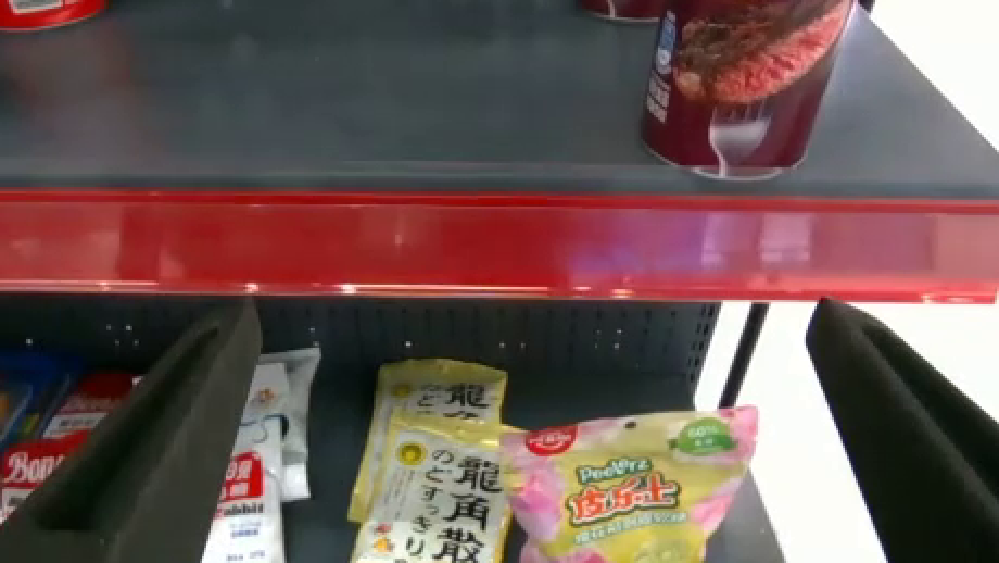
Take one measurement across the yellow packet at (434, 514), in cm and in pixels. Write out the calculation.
True span ≈ 11.8 cm
Endpoints: (375, 502), (507, 530)
Apparent span = √((507 - 375)² + (530 - 502)²) = 135 px
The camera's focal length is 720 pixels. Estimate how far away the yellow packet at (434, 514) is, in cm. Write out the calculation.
Distance from the camera = focal length · true span / apparent span = 720 · 11.8 / 135 = 62.9 cm
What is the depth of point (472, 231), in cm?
26.7
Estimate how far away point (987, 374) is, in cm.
151.2
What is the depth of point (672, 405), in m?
0.737
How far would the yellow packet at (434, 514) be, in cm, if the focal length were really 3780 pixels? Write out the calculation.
Distance from the camera = focal length · true span / apparent span = 3780 · 11.8 / 135 = 330.4 cm
